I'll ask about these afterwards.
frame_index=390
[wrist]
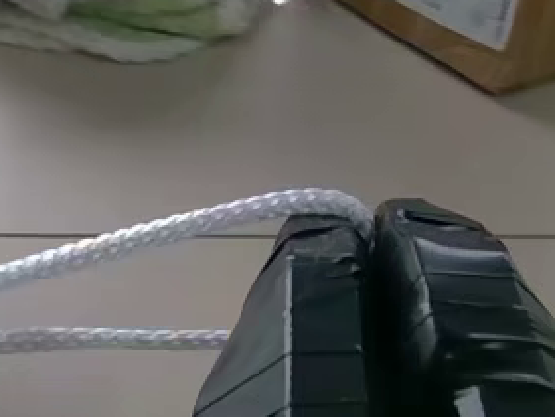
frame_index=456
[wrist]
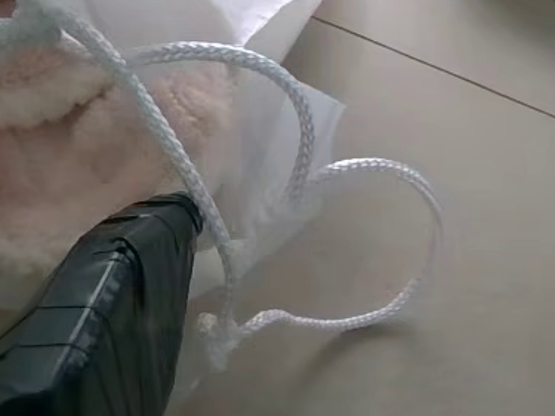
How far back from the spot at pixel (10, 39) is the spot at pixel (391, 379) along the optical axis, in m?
0.049 m
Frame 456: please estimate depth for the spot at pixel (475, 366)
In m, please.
0.140 m
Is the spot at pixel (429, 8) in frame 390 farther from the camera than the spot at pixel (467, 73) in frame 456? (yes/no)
yes
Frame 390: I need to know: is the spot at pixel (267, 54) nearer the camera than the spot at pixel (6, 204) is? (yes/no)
no
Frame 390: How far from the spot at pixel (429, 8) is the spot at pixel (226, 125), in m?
0.106 m
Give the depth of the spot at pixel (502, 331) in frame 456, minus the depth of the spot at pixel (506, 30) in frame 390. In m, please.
-0.151 m
